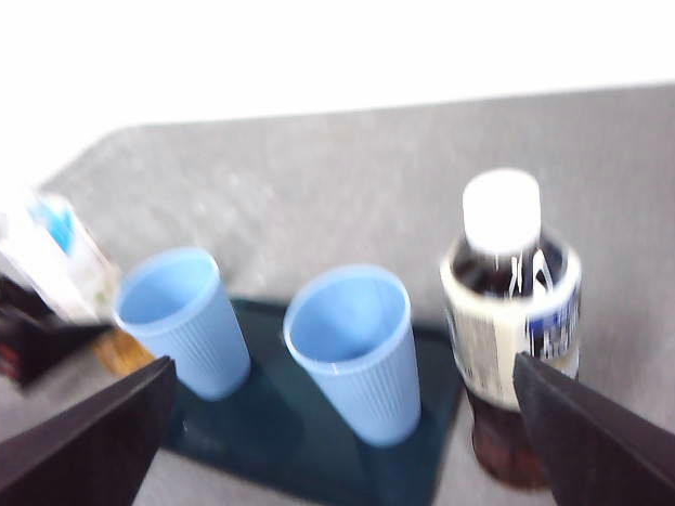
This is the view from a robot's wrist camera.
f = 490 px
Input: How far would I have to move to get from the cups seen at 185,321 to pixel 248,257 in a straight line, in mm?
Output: 212 mm.
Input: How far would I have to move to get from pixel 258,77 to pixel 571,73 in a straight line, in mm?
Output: 464 mm.
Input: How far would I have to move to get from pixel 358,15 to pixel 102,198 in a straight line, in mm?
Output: 471 mm.
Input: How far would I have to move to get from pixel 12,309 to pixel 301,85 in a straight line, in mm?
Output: 533 mm.
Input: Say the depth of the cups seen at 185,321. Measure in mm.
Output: 353 mm.
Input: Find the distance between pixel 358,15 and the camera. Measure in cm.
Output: 66.9 cm.
